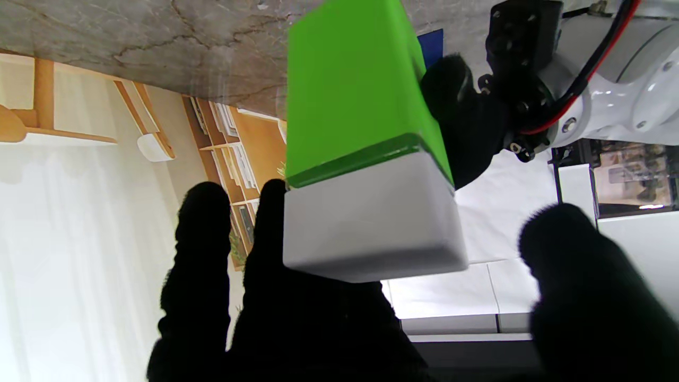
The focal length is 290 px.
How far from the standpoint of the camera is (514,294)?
164.8 cm

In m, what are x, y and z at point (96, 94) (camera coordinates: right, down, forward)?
(-0.339, -0.142, 0.412)

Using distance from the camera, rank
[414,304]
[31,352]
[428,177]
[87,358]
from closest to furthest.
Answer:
[428,177] < [31,352] < [87,358] < [414,304]

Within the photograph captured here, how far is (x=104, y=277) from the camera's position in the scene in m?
0.340

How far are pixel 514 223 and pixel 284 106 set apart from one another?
1576mm

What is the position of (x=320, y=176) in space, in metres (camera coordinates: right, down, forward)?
(-0.005, -0.006, 0.113)

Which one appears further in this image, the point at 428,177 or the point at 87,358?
the point at 87,358

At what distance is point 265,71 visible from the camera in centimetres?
49.6

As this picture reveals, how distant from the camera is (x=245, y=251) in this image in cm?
51.3

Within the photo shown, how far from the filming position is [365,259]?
0.324 feet

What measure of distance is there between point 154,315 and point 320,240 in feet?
1.210

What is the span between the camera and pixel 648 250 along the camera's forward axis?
303.8 cm

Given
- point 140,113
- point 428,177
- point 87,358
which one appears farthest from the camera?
point 140,113

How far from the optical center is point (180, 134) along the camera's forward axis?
0.500 meters

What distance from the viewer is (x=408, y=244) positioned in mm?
91

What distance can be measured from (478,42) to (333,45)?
49.0 cm

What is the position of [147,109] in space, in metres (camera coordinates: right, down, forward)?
(-0.301, -0.137, 0.468)

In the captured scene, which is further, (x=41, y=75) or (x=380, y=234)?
(x=41, y=75)

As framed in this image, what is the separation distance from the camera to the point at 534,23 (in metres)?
0.186

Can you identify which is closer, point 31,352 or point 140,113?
point 31,352

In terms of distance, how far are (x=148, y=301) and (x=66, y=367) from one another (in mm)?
96

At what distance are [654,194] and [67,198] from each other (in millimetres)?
4506

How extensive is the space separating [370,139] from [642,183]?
4.344 m
